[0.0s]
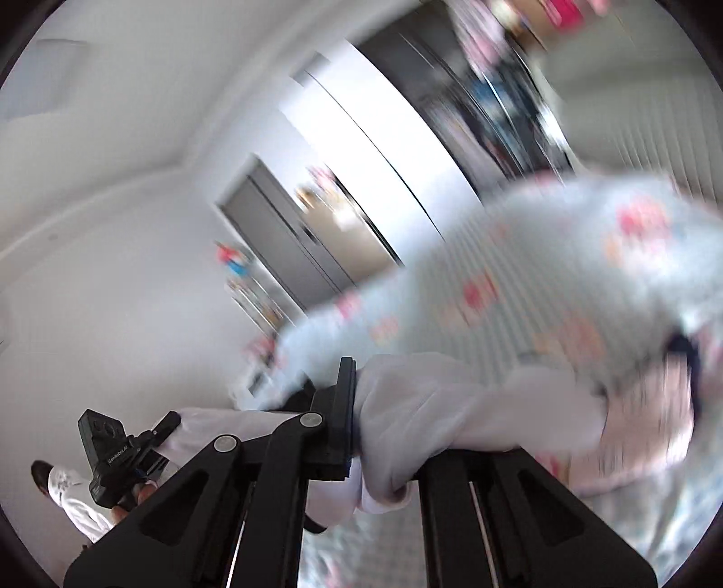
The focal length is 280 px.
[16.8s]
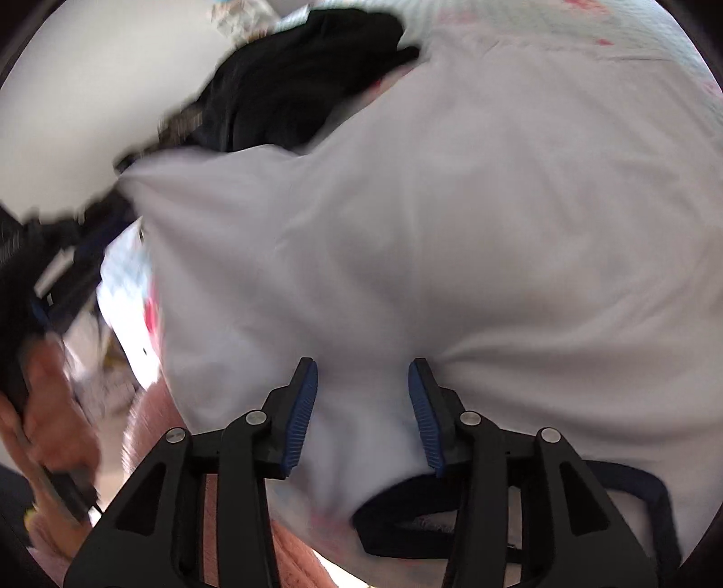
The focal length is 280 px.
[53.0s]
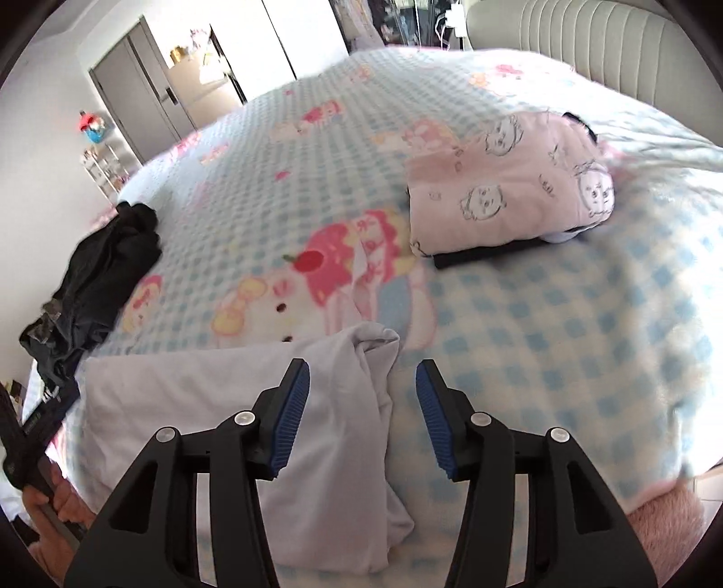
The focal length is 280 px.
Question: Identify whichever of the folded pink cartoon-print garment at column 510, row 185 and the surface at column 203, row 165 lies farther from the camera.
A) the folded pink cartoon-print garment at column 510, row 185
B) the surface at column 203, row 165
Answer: B

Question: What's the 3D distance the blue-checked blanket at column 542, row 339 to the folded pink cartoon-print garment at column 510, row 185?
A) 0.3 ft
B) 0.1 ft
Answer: A

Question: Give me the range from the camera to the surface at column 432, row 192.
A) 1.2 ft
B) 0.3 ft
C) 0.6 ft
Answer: C

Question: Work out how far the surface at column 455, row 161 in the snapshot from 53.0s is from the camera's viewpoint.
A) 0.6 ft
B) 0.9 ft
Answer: A

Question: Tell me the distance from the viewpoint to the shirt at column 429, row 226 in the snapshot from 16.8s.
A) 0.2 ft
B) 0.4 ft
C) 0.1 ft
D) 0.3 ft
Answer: B

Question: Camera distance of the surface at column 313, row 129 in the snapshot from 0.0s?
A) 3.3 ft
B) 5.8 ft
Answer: B

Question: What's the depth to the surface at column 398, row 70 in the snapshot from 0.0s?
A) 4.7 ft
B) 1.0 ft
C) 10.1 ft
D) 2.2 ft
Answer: A

